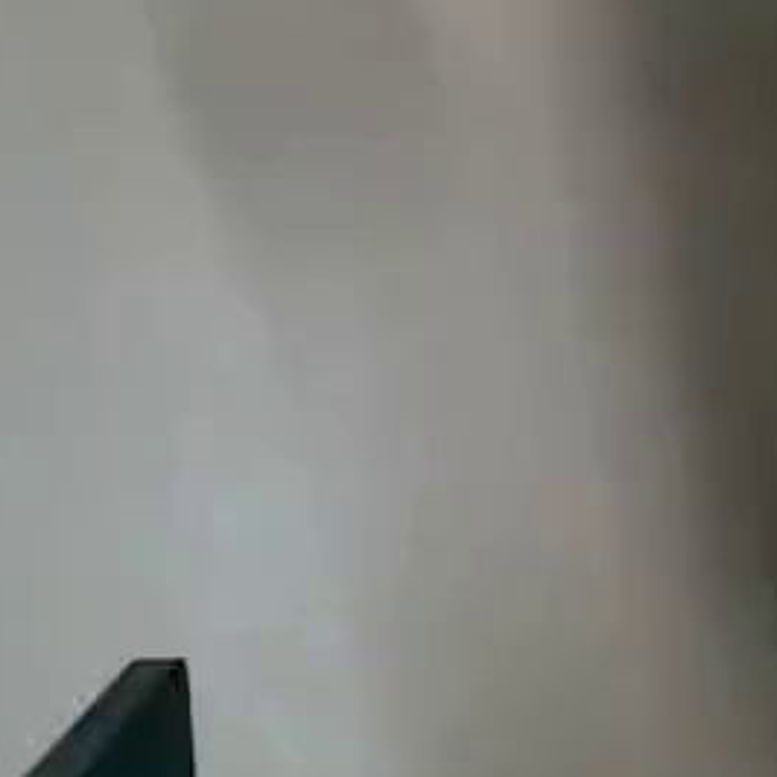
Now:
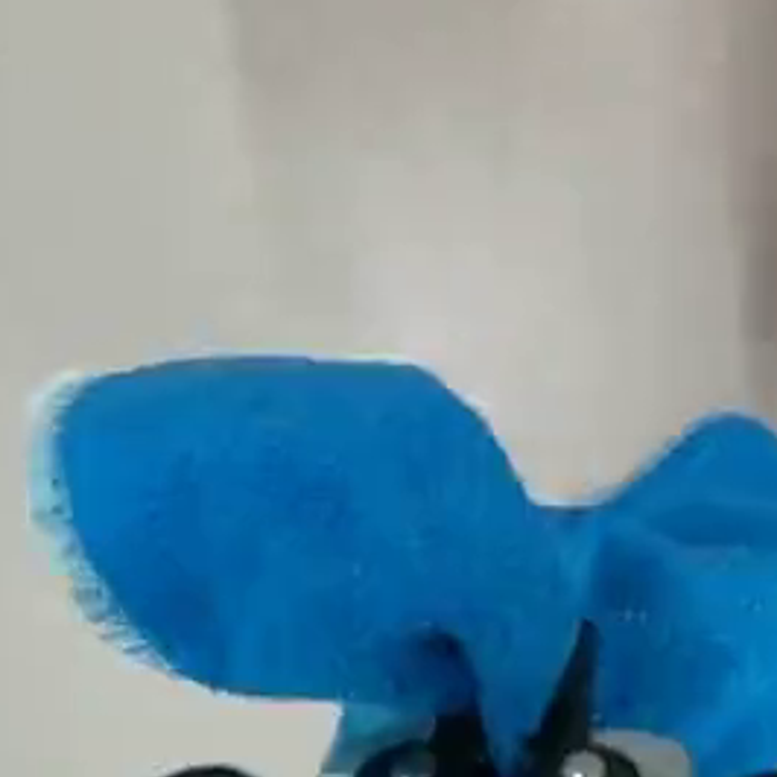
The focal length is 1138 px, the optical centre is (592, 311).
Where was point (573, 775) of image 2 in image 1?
on the gripper
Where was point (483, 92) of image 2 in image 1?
[412, 159]
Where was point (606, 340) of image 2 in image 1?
[520, 351]
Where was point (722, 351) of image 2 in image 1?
[613, 352]
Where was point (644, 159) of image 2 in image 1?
[544, 205]
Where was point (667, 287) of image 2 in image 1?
[567, 305]
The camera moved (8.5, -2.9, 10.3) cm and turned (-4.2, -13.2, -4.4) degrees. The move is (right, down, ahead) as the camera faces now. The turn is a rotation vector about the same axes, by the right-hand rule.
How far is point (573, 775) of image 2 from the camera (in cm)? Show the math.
In image 1: it moves with the camera, so can't triangulate
Depth by eye ≈ 10.8 cm
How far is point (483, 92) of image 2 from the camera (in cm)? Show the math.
In image 1: (412, 159)
Lens distortion: small
Without the rotation = (412, 159) rotated by (4.2, 13.2, 4.4) degrees = (691, 71)
Shift in x = 691 - 483 = 208 px
Pixels from centre = 691 - 592 = 99 px
Depth = (focal length · move right - pixels from centre · move ahead) / shift = (1138 · 8.5 - 99 · 10.3) / 208 = (9673 - 1019.7) / 208 = 8653.3 / 208 = 41.6 cm
